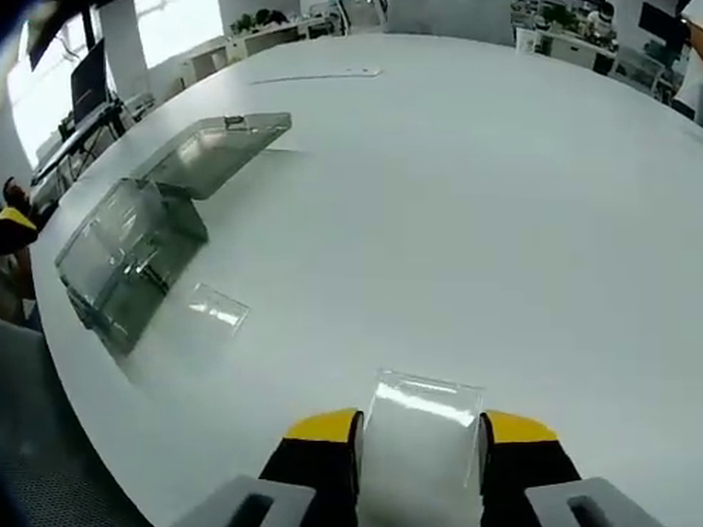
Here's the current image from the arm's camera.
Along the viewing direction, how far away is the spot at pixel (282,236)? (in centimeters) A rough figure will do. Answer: About 20 cm.
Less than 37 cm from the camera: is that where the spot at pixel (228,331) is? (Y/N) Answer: Y.
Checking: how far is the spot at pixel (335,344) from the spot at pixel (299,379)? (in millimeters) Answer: About 26 mm.
